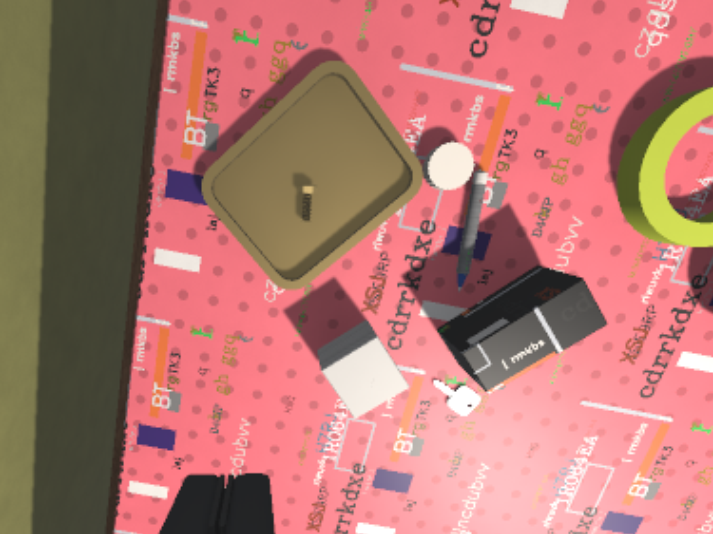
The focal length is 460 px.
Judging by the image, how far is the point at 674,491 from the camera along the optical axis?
1.523 feet

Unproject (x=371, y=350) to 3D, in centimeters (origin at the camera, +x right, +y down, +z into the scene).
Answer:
(0.8, 6.7, 35.0)

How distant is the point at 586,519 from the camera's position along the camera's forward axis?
0.458m

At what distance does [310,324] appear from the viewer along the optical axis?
0.391 meters

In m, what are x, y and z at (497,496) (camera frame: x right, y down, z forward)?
(0.130, 0.224, 0.441)

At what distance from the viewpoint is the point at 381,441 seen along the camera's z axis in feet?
1.366

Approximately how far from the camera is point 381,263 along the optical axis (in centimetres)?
39.3

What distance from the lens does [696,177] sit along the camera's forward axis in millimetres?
420

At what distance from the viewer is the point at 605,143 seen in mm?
405

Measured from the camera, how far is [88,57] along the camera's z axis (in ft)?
2.165
